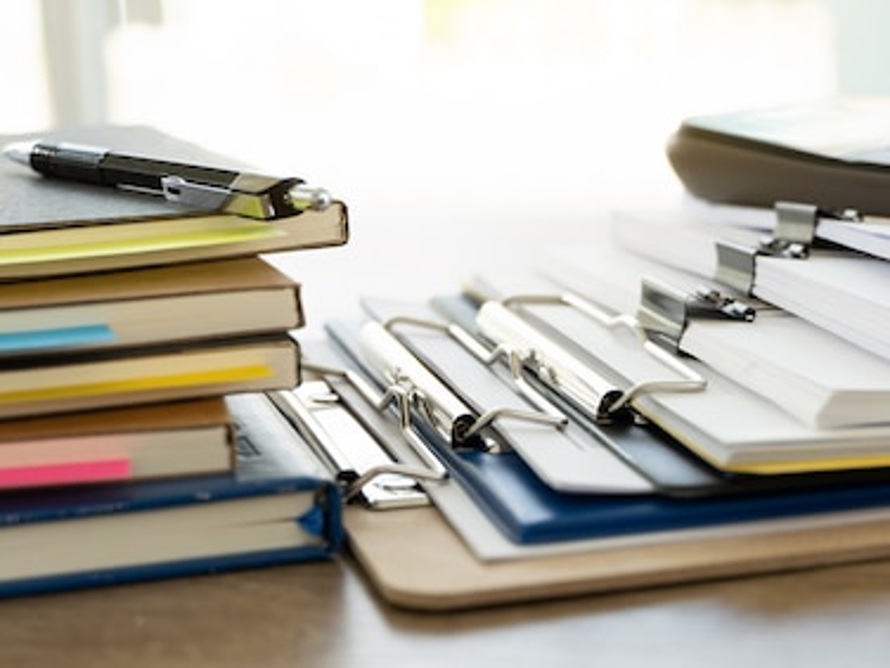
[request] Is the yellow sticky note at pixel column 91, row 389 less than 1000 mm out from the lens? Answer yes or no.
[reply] yes
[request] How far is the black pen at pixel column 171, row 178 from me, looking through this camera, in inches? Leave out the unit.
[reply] 23.9
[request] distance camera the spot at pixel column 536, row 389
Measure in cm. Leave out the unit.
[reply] 67.6
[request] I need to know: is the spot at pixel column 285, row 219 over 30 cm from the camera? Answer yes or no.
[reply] yes
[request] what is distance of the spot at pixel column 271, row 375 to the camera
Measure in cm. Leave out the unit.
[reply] 58.3
